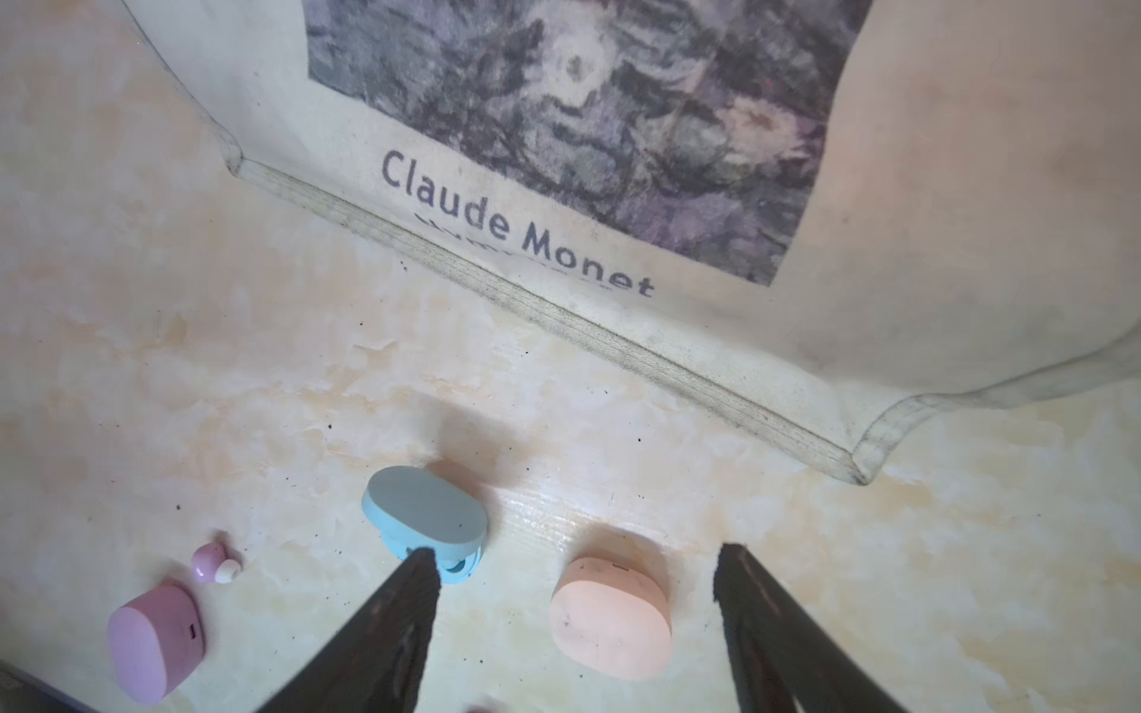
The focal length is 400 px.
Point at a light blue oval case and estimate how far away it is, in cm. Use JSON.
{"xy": [422, 513], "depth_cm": 18.5}
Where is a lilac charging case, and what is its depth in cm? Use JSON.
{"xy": [152, 627], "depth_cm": 24.0}
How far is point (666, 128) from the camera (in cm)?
11.9
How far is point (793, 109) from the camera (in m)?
0.110
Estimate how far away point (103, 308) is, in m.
0.258
